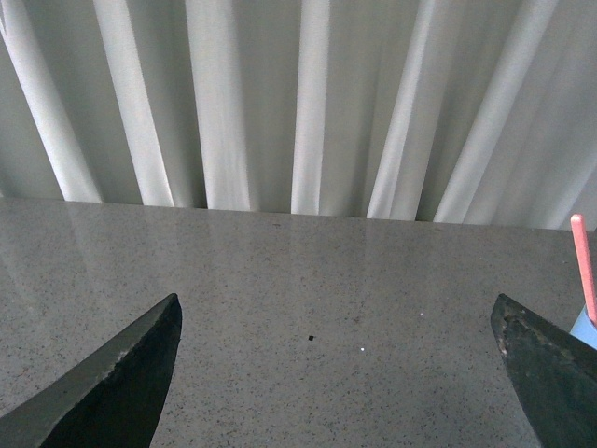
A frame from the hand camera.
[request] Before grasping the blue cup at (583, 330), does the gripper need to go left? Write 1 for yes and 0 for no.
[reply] 0
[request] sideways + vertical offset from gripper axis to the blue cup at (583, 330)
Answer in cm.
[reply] 23.6 to the right, then 16.4 down
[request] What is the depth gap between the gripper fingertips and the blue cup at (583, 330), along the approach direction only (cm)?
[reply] 15.3
